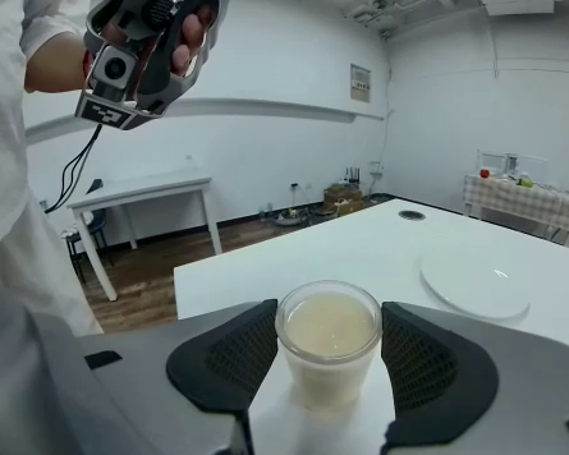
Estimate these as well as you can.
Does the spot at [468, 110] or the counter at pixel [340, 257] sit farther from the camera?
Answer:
spot at [468, 110]
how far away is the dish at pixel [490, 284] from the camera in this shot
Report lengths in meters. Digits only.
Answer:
0.18
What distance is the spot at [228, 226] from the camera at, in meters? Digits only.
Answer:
2.43
